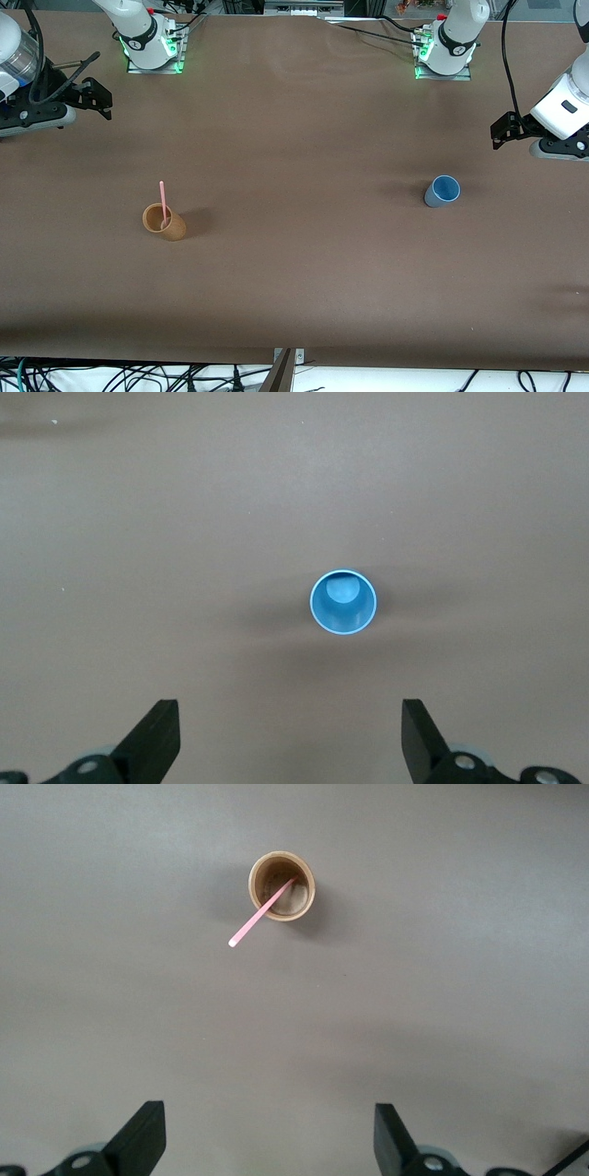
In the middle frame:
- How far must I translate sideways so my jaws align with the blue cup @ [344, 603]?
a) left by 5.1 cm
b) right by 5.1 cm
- b
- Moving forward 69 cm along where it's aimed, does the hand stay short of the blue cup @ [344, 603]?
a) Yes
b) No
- b
